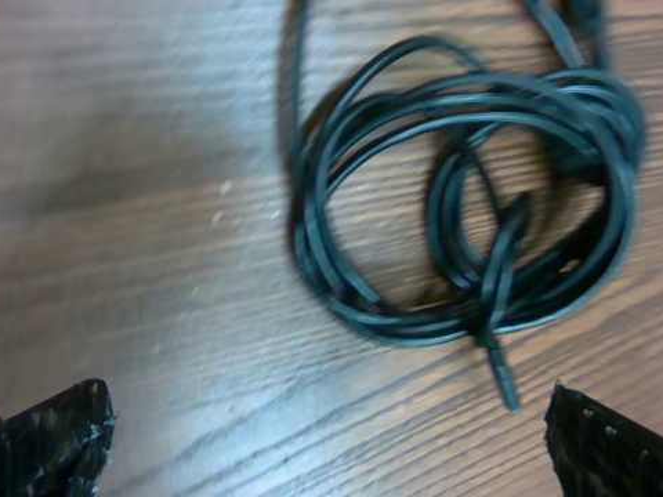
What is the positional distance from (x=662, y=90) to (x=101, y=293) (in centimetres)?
25.0

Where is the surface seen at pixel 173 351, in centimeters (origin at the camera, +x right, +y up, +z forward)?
(-5.7, -3.7, 16.3)

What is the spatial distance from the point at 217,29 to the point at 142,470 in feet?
0.526

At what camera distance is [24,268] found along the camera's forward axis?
0.473 ft

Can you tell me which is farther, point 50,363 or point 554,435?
point 50,363

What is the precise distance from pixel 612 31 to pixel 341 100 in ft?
0.415

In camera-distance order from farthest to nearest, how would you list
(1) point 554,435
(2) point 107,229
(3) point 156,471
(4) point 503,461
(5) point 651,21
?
(4) point 503,461 > (5) point 651,21 > (3) point 156,471 > (2) point 107,229 > (1) point 554,435

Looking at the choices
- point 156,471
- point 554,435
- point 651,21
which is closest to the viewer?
point 554,435

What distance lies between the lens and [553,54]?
182 millimetres

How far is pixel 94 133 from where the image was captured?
0.142 meters

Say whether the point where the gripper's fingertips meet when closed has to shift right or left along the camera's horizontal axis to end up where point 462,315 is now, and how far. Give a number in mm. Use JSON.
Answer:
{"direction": "right", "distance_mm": 50}

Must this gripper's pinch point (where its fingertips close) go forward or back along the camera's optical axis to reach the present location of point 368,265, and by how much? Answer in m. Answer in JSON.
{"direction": "forward", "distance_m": 0.083}

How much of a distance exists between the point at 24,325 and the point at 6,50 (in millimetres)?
85

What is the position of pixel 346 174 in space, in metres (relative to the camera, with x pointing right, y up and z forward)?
(0.005, 0.027, 0.162)

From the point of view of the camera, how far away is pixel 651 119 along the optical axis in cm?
20.3

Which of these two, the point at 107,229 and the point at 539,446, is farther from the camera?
the point at 539,446

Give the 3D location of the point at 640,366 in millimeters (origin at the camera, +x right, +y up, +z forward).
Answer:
(164, -63, 233)

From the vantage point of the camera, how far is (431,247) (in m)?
0.182

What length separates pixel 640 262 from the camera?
21.8 cm

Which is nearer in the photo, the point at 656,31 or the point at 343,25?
the point at 343,25

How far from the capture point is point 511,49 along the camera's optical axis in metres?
0.176

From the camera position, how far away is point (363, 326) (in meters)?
0.170

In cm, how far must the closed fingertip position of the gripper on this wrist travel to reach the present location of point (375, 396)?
10.2

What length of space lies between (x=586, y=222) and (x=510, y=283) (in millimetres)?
49

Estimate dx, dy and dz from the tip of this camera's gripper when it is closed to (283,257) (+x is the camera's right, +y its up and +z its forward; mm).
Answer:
(-18, 31, 72)

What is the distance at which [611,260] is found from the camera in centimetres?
16.3

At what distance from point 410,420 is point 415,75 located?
145 millimetres
